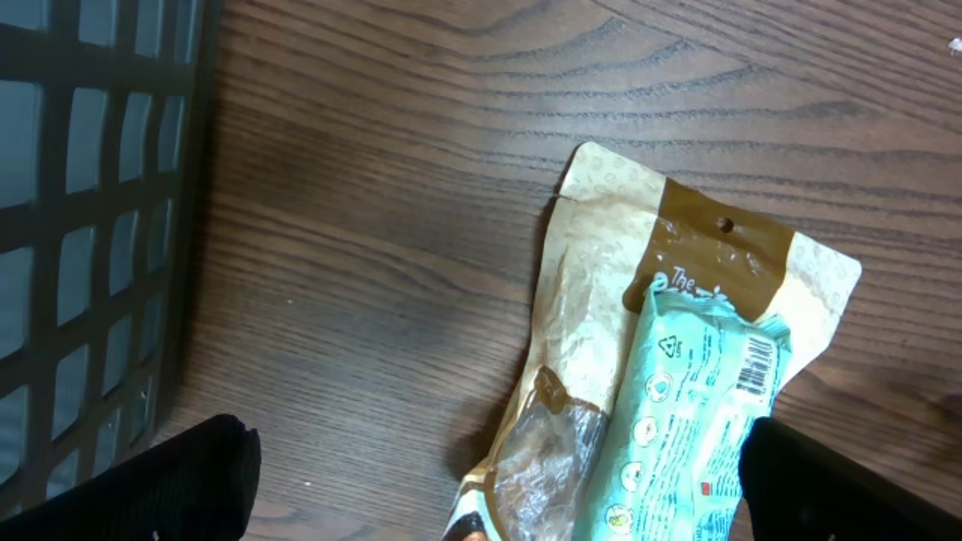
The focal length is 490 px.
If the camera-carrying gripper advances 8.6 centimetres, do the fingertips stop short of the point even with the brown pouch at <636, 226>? Yes.
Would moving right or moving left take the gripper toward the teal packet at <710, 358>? Right.
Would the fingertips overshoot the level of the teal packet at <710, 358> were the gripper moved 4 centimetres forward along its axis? No.
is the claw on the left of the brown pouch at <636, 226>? Yes.
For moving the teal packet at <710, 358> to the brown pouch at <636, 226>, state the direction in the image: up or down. Up.
